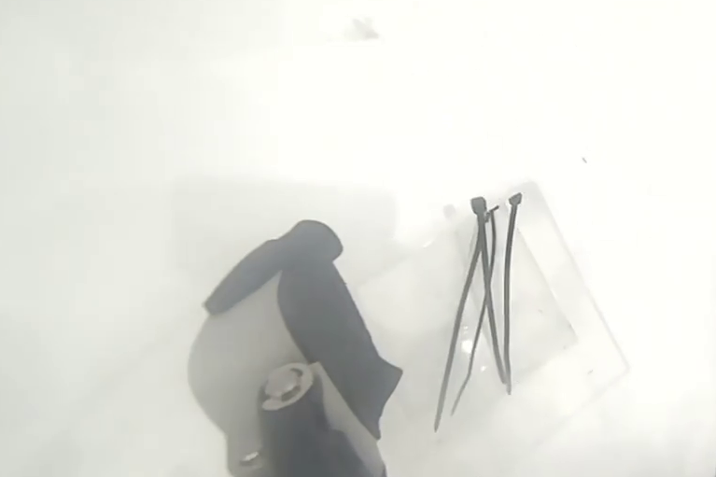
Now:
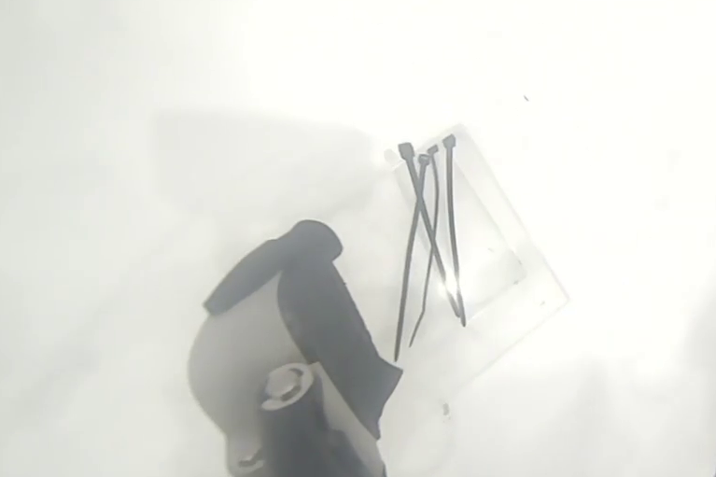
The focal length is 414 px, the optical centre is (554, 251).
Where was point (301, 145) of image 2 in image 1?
[368, 200]
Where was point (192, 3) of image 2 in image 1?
[286, 65]
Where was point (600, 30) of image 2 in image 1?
[658, 100]
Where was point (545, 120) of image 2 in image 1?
[602, 184]
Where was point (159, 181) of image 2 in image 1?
[227, 231]
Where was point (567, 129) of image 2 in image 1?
[623, 193]
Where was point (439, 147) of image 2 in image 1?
[502, 205]
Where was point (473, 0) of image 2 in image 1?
[542, 70]
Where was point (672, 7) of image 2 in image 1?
out of view
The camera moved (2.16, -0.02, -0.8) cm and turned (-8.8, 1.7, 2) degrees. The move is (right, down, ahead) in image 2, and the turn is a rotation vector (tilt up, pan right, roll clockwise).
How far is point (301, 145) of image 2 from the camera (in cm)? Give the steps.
In image 1: (368, 200)
Lens distortion: small
Corrected for the turn = (368, 200) rotated by (8.8, -1.7, -2) degrees = (344, 140)
Shift in x = 344 - 301 = 43 px
Pixels from centre = 344 - 554 = -210 px
Depth = (focal length * move right - pixels from centre * move ahead) / shift = (414 * 2.16 - (-210) * (-0.8)) / 43 = (894.24 - 168) / 43 = 726.24 / 43 = 16.9 cm
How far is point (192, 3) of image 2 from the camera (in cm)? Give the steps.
In image 1: (286, 65)
Lens distortion: small
Corrected for the turn = (286, 65) rotated by (8.8, -1.7, -2) degrees = (236, -12)
Shift in x = 236 - 192 = 44 px
Pixels from centre = 236 - 554 = -318 px
Depth = (focal length * move right - pixels from centre * move ahead) / shift = (414 * 2.16 - (-318) * (-0.8)) / 44 = (894.24 - 254.4) / 44 = 639.84 / 44 = 14.5 cm
